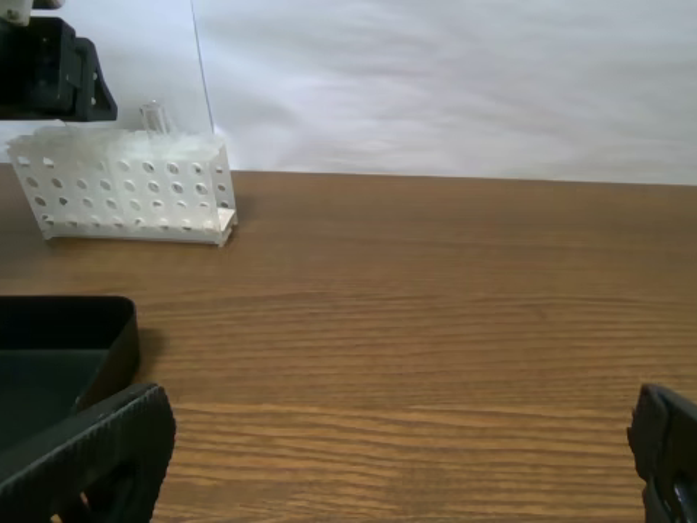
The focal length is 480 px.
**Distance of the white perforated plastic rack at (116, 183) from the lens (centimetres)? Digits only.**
42.9

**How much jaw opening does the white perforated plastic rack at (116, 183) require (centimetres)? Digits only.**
10.1

